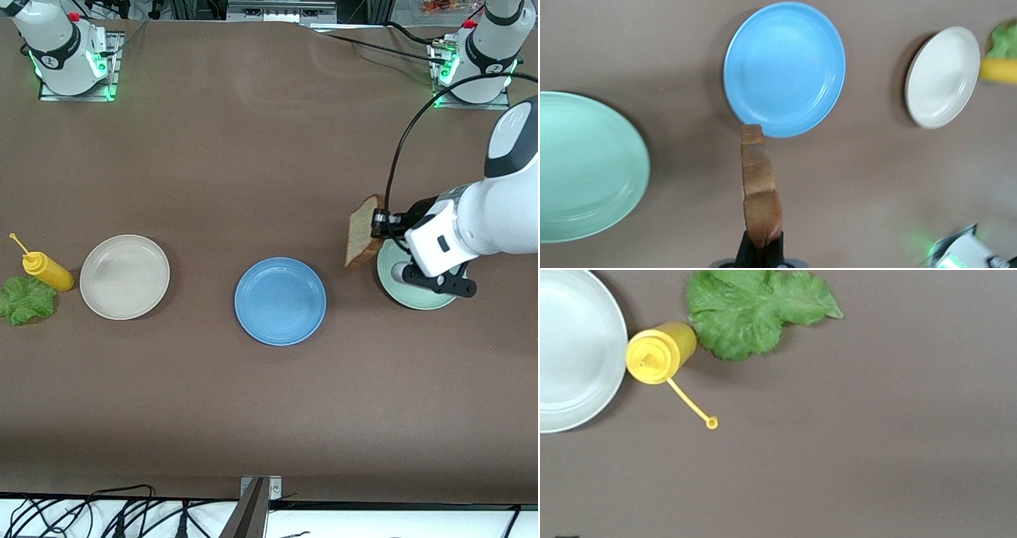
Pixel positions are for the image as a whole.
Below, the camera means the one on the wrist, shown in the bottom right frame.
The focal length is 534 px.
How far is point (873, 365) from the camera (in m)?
0.611
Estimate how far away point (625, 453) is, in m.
0.619
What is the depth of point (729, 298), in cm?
58.4
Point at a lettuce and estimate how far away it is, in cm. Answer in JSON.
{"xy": [755, 302], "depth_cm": 58.5}
